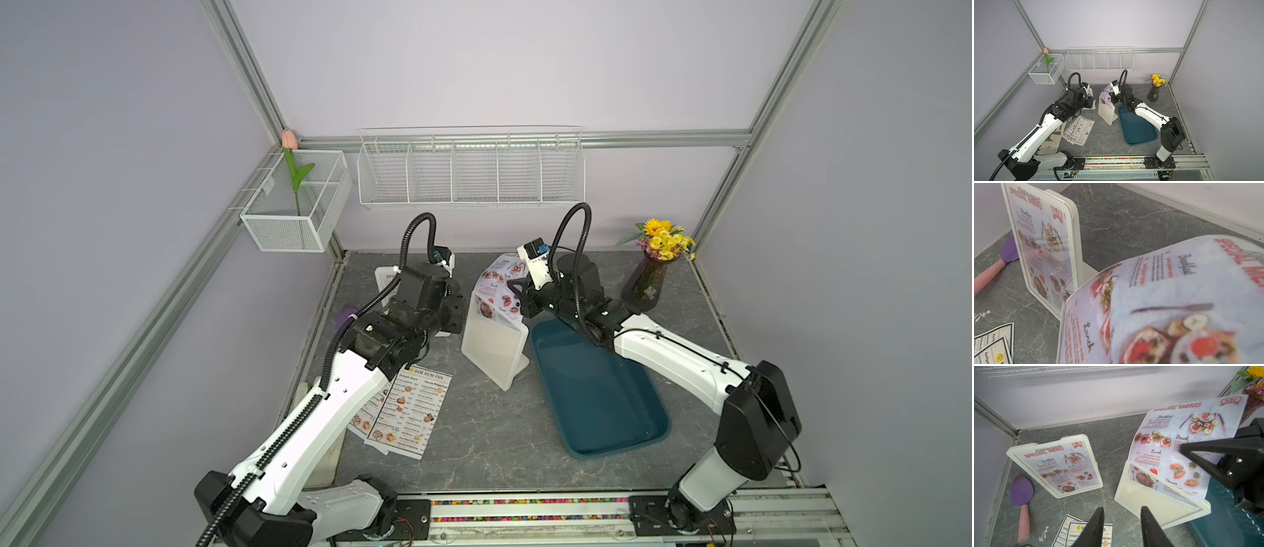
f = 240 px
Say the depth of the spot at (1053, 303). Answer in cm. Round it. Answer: 39 centimeters
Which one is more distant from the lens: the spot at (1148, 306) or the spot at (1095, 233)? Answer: The spot at (1095, 233)
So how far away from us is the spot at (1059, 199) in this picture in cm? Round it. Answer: 25 centimeters
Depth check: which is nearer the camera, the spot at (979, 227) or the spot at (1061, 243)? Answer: The spot at (1061, 243)
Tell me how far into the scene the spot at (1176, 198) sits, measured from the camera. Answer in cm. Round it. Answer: 52 centimeters
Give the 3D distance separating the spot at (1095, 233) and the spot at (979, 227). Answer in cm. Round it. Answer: 29 centimeters
